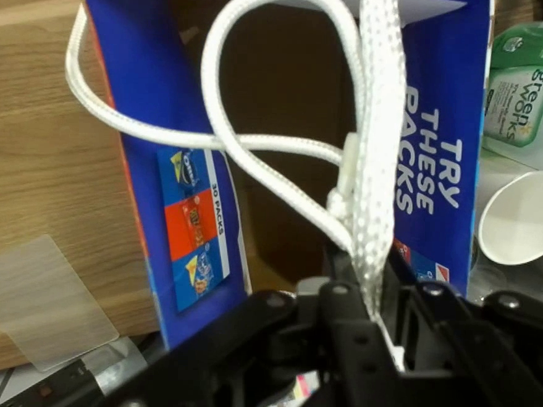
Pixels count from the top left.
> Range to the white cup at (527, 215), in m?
0.390
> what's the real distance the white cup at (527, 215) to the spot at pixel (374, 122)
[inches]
11.9
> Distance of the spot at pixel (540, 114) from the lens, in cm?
34.4
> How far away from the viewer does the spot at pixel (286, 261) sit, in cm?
47.6
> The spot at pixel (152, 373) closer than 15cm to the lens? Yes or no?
yes
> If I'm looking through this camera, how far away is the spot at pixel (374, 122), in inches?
6.1
